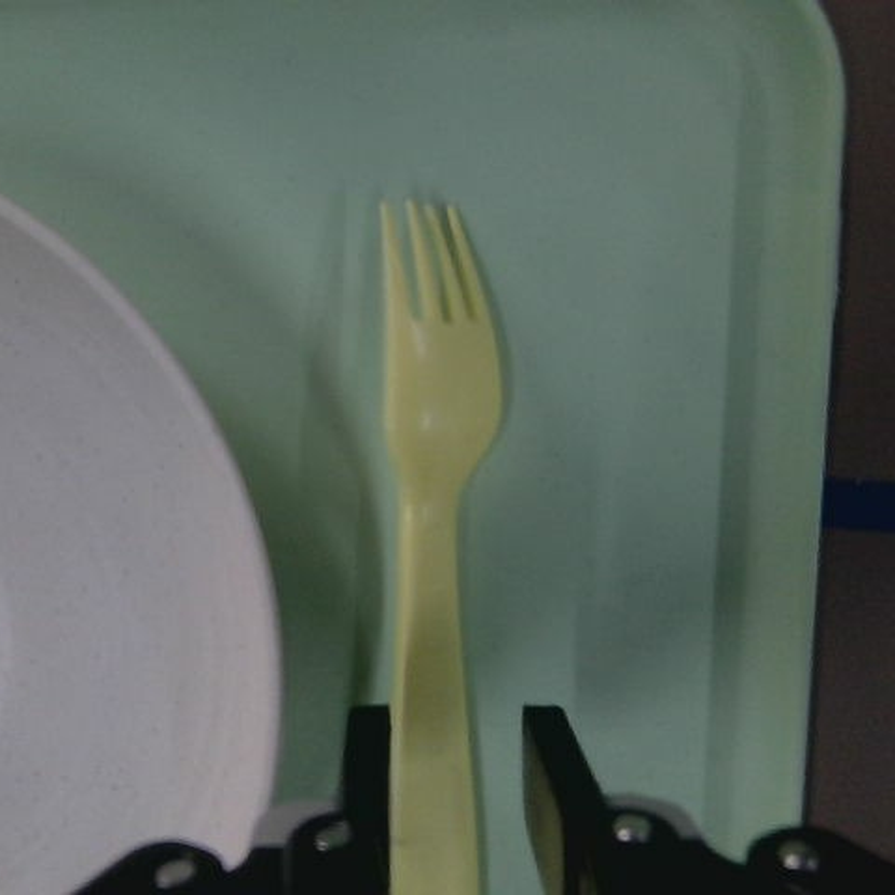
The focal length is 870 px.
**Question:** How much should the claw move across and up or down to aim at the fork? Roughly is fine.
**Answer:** 0 cm left / 7 cm up.

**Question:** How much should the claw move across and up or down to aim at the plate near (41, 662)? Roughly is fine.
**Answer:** 8 cm left / 1 cm up.

